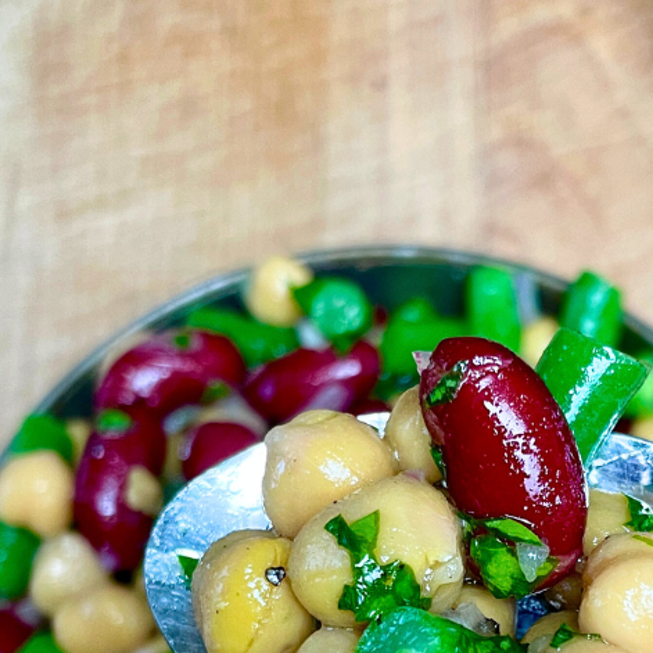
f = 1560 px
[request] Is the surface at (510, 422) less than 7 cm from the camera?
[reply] no
